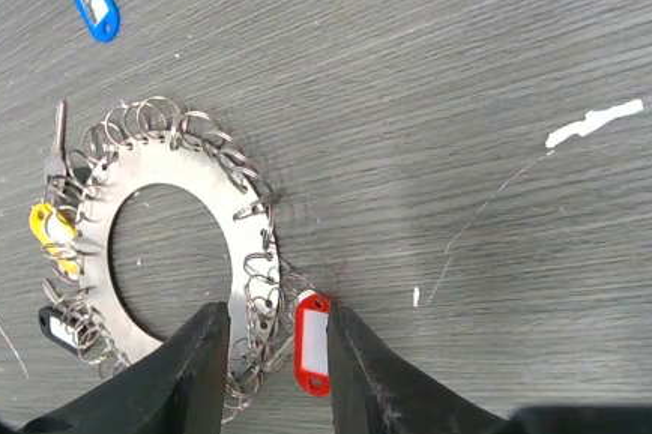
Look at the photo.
Q1. If I tell you to grab whichever is farther left in the image, which do you take, the red tag located at (311,367) or the blue tag located at (98,8)?
A1. the blue tag

Q2. Because of the yellow tag located at (50,229), which side of the frame is the safe lane, right or left?
A2. right

Q3. Poking the blue tag located at (98,8) so it drifts away from the red tag located at (311,367): left or right side, as the camera sees it?
A3. right

